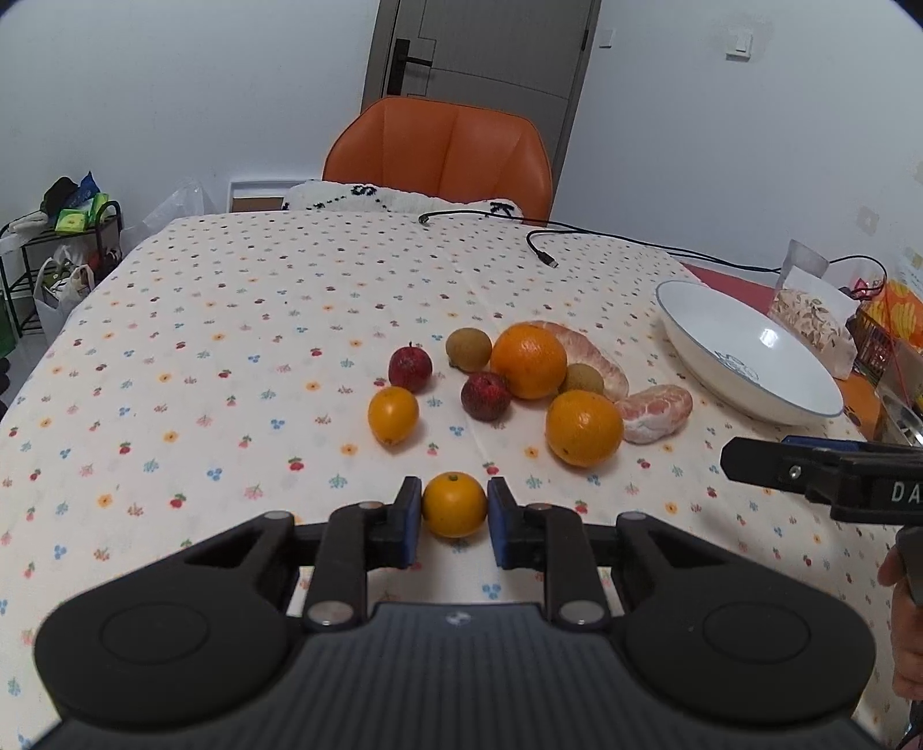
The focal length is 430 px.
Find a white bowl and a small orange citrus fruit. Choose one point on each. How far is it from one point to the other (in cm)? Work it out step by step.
White bowl: at (745, 357), depth: about 35.3 cm
Small orange citrus fruit: at (584, 428), depth: about 19.2 cm
Difference across the image: about 22.8 cm
Depth difference = 35.3 - 19.2 = 16.1 cm
Straight-line distance = sqrt(difference across the image^2 + depth difference^2) = sqrt(22.8^2 + 16.1^2) = 27.9 cm
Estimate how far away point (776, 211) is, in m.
0.783
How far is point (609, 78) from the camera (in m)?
1.290
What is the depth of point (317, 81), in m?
1.241
